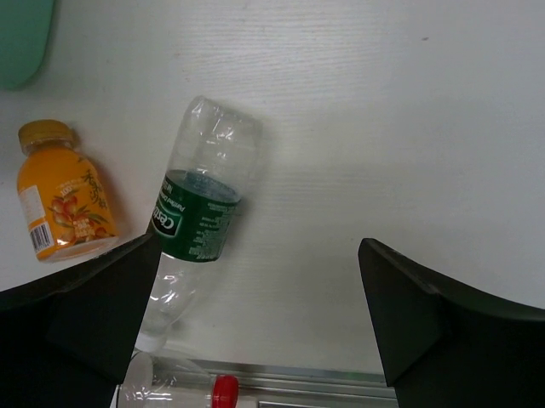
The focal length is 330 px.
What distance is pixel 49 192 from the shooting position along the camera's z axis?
26.0cm

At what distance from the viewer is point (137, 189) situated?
12.47 inches

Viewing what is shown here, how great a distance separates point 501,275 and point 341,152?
0.174m

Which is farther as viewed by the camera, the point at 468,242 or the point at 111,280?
the point at 468,242

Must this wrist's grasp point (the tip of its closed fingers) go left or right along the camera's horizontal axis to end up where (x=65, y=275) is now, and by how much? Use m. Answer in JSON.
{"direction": "left", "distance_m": 0.053}

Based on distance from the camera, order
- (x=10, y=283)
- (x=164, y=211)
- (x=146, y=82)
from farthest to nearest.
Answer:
(x=10, y=283), (x=146, y=82), (x=164, y=211)

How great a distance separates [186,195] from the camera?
24.5 centimetres

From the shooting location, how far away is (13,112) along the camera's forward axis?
1.046 feet

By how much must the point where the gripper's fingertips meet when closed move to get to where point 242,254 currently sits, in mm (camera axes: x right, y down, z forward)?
(-22, 26, 166)

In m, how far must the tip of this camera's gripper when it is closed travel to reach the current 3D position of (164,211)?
0.128

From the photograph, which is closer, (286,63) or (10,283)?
(286,63)

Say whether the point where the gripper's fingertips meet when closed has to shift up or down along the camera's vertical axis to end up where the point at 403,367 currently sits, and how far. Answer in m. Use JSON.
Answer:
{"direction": "down", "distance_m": 0.032}

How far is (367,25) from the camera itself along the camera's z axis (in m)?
0.258

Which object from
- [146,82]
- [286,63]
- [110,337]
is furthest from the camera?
[146,82]

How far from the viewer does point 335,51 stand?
26.6 cm

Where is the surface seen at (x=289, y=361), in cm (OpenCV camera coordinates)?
(1.7, 15.3, 33.2)

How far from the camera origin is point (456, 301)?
78mm

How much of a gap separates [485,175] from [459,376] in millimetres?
247

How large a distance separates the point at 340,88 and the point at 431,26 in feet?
0.264

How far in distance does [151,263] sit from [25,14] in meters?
0.290

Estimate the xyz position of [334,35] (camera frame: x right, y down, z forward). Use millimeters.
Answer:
(49, -139, 263)

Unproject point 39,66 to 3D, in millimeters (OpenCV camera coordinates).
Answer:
(-213, -130, 300)

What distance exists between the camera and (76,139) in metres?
0.315

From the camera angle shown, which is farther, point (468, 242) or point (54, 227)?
point (468, 242)

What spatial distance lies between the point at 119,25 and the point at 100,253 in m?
0.208

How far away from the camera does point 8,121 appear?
1.056 feet

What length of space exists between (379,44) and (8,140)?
357mm
